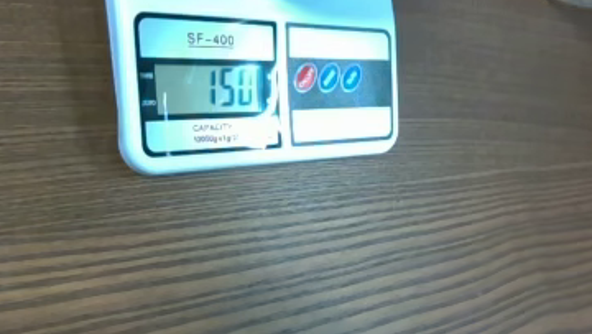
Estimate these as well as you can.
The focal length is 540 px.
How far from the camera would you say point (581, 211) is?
roughly 42.9 cm

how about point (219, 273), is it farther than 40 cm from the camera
nope

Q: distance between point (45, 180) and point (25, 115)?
roughly 2.5 cm

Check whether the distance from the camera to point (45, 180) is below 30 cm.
yep

